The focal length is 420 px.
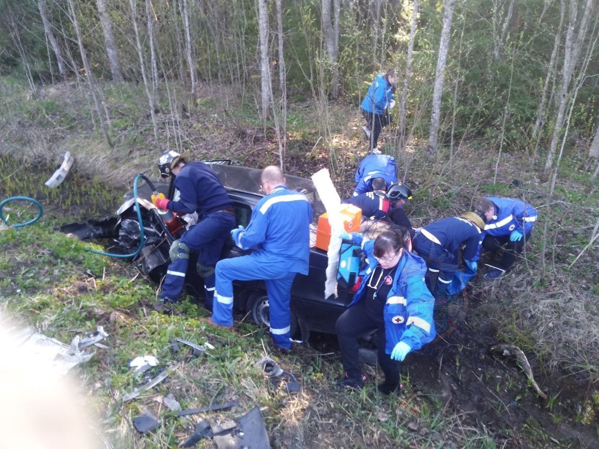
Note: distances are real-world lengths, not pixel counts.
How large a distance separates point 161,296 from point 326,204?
7.15 feet

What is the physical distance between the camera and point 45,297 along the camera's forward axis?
420cm

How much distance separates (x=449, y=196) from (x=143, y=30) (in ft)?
27.3

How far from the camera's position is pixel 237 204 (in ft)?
15.5

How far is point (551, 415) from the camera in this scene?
4.11 m

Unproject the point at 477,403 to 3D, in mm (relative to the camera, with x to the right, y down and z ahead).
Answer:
(1761, 1775, 4152)

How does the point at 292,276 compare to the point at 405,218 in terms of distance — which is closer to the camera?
the point at 292,276

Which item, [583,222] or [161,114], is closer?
[583,222]

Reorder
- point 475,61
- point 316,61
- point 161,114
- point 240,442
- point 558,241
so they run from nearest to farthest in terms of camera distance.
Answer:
point 240,442 → point 558,241 → point 316,61 → point 475,61 → point 161,114

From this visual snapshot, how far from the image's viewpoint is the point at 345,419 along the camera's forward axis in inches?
138

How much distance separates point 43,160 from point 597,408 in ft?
37.0

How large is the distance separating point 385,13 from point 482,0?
3872mm

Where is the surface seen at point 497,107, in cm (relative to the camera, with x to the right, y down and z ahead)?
(414, -244, 876)

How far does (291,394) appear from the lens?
3561mm

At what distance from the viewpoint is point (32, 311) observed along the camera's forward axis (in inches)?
158

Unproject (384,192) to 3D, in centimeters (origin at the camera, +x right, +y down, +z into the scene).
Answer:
(108, -40, 529)

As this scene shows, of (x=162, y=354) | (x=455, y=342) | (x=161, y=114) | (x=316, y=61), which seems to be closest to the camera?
(x=162, y=354)

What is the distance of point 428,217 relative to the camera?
21.9 ft

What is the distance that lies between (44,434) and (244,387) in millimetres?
1404

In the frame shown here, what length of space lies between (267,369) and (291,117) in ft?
25.1

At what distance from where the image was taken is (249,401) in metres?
3.34

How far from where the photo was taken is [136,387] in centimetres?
330
